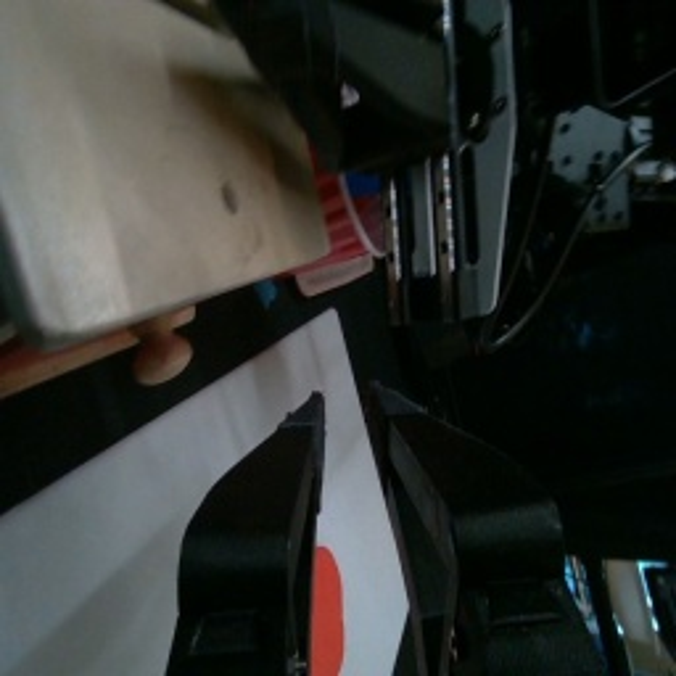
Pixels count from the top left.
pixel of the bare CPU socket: bare CPU socket not found
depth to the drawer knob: 7 in
